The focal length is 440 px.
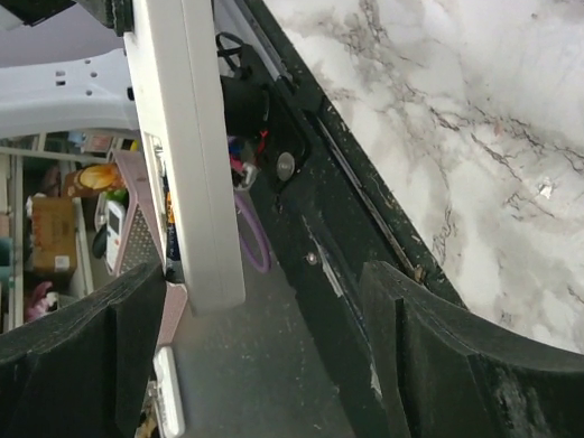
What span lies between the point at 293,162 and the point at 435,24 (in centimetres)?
18.4

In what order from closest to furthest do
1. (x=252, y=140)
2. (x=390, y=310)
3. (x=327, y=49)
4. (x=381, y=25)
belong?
(x=390, y=310), (x=381, y=25), (x=327, y=49), (x=252, y=140)

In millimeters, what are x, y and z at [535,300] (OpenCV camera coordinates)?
(142, 48, 260)

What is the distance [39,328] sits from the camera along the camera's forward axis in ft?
0.28

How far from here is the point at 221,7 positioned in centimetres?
60.6

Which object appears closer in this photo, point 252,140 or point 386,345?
point 386,345

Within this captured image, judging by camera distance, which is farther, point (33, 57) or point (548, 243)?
point (33, 57)

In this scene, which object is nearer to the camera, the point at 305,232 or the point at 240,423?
the point at 305,232

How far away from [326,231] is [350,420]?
165mm

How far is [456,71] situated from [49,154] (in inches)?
103.65

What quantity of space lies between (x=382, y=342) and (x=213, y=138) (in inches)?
2.92

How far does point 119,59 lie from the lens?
1.312ft

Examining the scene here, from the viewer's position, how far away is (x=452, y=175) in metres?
0.31

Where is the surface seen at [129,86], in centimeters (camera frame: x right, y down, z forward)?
(-14.6, -11.9, 38.9)

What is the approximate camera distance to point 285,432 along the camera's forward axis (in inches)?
17.81

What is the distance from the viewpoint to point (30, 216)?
7.177ft

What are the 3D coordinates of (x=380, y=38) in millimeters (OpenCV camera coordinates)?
(74, -150, 364)

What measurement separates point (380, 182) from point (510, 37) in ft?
0.45

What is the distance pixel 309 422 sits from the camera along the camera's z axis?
42.0 cm

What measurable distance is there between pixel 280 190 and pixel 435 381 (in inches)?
15.65

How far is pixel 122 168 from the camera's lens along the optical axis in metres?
0.77

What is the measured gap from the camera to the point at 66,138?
2.51 meters

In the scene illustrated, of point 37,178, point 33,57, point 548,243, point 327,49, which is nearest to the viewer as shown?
point 548,243
